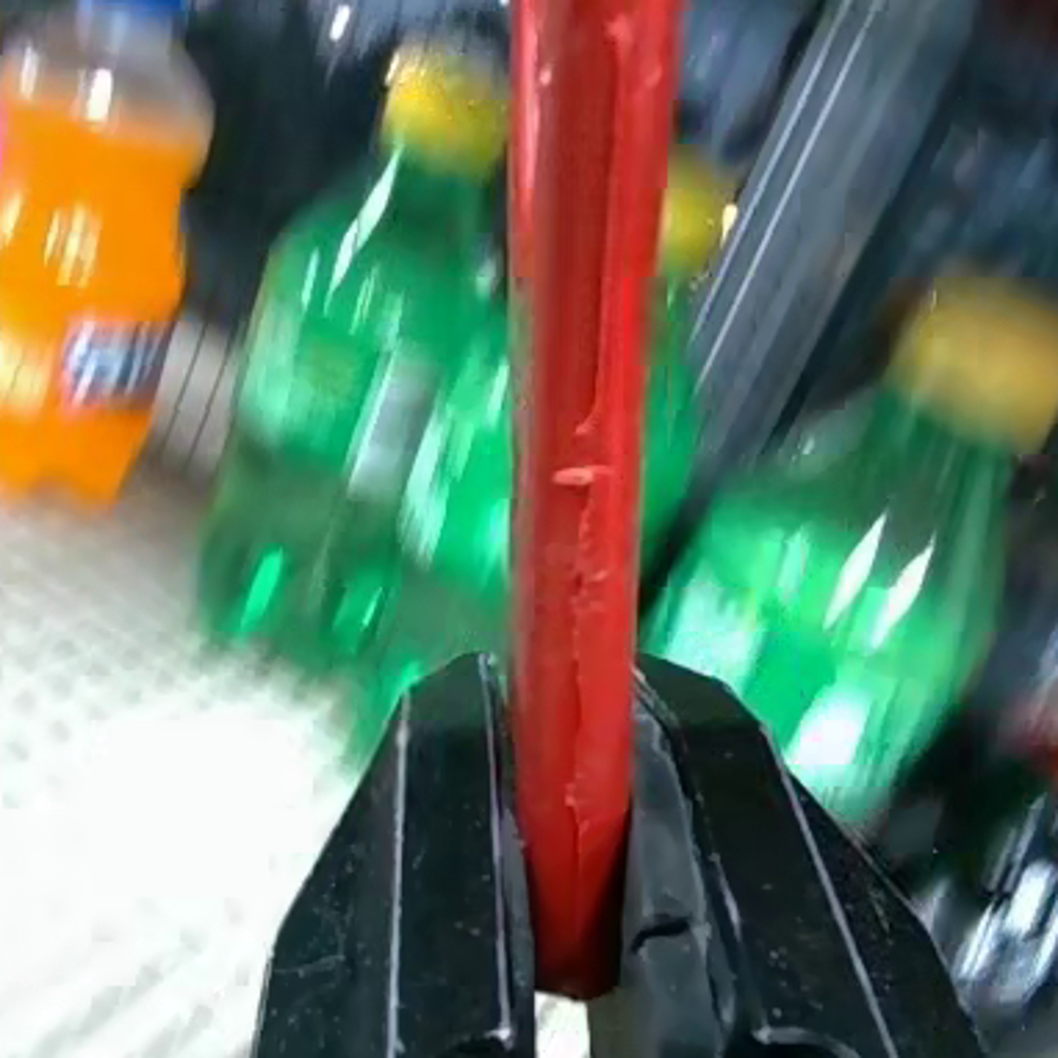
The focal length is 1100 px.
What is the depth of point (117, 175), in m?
0.29
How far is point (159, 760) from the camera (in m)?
0.26
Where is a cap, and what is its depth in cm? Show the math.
Pixel: (441, 101)
Opposite edges: (437, 161), (458, 52)
Size in pixels = sqrt((458 - 437)^2 + (161 - 52)^2) = 111 px
True size ≈ 2.4 cm
Distance = focal length * true size / size in pixels = 1100 * 2.4 / 111 = 23.8 cm
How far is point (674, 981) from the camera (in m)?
0.06
